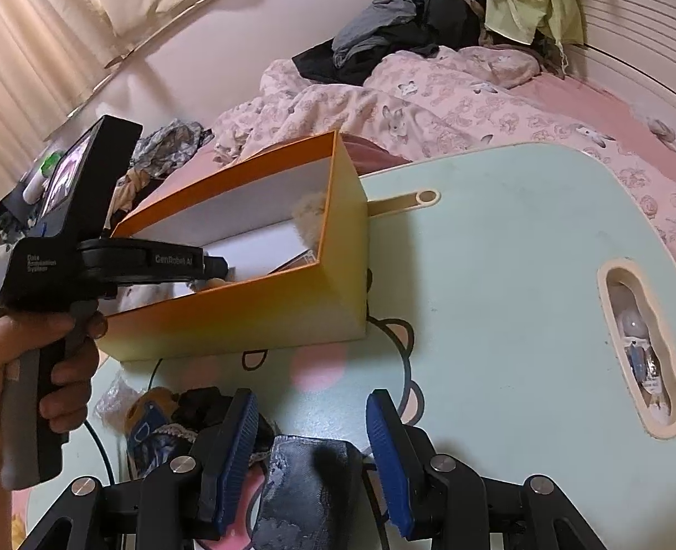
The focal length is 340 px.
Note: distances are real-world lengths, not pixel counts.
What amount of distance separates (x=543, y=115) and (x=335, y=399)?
1.692 ft

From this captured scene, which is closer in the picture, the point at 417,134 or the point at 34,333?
the point at 34,333

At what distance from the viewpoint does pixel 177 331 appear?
205 mm

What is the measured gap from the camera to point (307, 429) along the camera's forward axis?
181 mm

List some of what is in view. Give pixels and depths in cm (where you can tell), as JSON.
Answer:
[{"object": "pale green table", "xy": [506, 301], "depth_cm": 18.5}, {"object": "dark grey pouch", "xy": [306, 501]}, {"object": "box", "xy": [256, 306], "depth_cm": 17.8}]

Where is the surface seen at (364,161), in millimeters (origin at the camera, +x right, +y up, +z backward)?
(30, 122, -353)

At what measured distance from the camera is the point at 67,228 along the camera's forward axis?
0.136 metres

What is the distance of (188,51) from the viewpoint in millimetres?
1076

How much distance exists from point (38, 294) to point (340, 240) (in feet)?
0.530

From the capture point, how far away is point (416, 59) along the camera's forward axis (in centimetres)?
75.3

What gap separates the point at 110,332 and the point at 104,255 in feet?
0.404

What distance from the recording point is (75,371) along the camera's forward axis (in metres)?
0.138

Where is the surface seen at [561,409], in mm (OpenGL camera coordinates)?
(114, -62, -135)

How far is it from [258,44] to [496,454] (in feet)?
4.690

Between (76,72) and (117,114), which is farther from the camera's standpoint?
(117,114)

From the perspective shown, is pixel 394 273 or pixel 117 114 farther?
pixel 117 114

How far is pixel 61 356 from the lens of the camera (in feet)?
0.451

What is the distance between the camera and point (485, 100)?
519 millimetres
